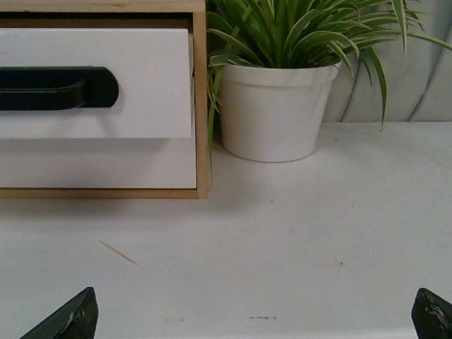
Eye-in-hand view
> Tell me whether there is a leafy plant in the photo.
Yes, there is.
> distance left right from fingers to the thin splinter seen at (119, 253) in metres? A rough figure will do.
0.10 m left
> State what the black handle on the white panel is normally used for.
Pulling the drawer open
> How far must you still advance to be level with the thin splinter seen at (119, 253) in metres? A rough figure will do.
0.22 m
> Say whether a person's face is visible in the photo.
No, there is no face visible in the photo.
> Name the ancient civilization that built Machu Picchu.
The Inca
